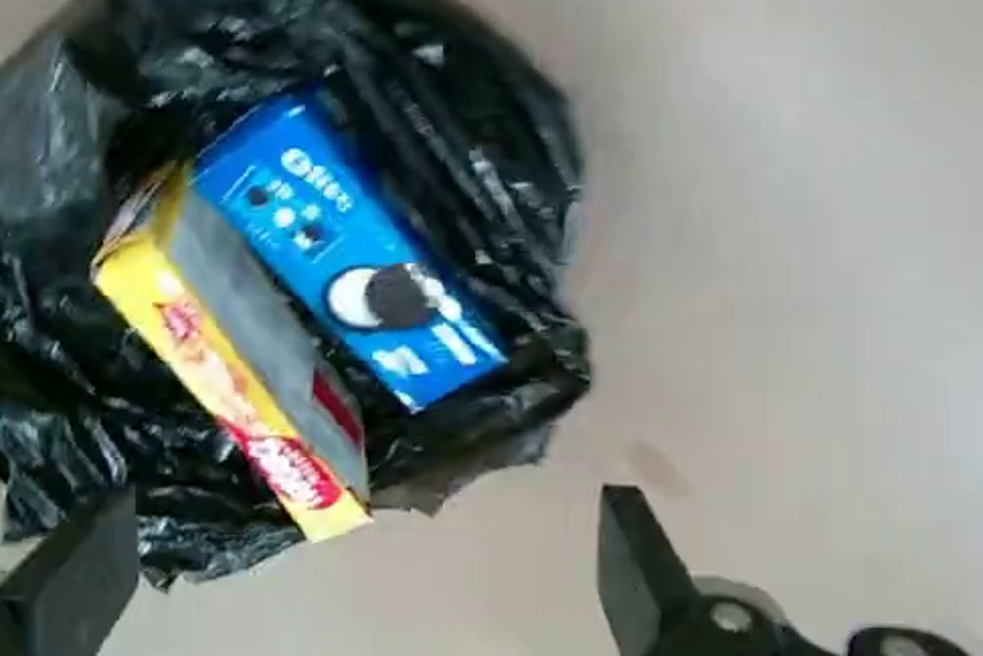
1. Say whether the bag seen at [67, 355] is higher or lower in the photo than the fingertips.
higher
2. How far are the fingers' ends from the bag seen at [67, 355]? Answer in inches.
about 14.2 inches
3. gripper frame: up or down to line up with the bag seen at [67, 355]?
down
